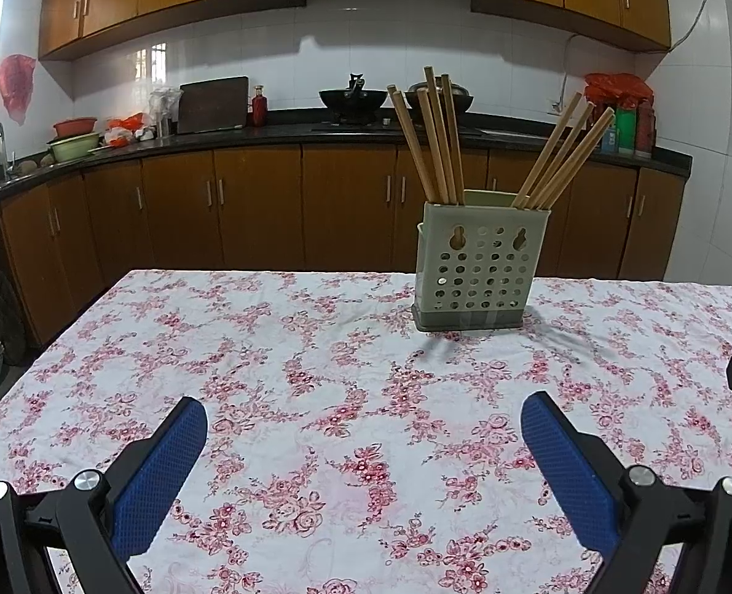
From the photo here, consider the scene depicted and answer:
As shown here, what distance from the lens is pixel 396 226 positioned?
5.192 ft

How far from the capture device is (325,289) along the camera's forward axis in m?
0.50

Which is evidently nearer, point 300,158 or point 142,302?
point 142,302

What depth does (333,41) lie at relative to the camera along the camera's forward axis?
169.1cm

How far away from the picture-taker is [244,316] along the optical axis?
1.432ft

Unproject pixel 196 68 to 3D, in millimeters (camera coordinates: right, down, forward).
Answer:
(-973, -1309, 1734)

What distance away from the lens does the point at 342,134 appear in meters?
1.41

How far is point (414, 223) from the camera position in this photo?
62.22 inches

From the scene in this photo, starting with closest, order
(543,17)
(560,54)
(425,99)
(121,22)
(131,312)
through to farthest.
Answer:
(425,99) → (131,312) → (121,22) → (543,17) → (560,54)

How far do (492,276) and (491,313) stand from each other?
4.8cm

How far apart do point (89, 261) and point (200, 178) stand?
78.7 cm

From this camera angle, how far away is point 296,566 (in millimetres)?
182

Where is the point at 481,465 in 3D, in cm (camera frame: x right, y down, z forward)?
(8.6, 12.6, 25.5)

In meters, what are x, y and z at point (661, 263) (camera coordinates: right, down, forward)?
(1.642, -0.174, 1.630)

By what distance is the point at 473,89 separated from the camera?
1801 millimetres

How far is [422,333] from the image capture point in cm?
41.7

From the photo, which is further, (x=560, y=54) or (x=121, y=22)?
(x=560, y=54)

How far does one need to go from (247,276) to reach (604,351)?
19.18 inches

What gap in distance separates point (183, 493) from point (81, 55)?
274.9 centimetres

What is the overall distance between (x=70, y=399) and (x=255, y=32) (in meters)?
2.10

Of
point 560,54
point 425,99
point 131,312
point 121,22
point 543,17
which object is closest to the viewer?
point 425,99

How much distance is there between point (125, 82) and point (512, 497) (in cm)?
265.7

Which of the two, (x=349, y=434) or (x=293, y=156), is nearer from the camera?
(x=349, y=434)
